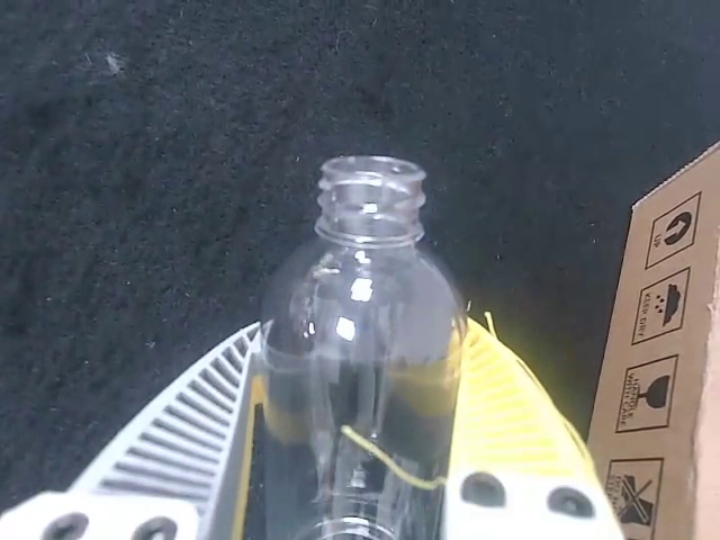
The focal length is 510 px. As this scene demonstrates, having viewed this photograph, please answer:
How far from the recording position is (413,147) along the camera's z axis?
0.690ft

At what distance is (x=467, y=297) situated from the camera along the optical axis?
189mm

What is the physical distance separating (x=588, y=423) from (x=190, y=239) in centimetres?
15.2

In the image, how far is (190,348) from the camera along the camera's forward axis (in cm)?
16.5

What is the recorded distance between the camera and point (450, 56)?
0.233 m

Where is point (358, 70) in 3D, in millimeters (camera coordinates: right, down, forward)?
(5, -83, 220)

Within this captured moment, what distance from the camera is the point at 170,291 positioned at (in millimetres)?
170

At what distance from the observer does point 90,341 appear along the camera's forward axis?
160 millimetres

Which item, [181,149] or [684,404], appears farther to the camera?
[181,149]

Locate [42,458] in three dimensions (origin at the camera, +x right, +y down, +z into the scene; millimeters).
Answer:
(-87, 56, 147)

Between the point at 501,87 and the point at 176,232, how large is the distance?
15.5cm

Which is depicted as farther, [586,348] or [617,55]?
[617,55]

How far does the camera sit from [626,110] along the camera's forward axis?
0.240 metres

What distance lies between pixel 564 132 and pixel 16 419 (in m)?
0.232

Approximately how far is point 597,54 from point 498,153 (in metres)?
0.088

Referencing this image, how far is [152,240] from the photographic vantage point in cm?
17.6

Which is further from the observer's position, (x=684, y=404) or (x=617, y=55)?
(x=617, y=55)

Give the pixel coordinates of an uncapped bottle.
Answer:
(371,208)
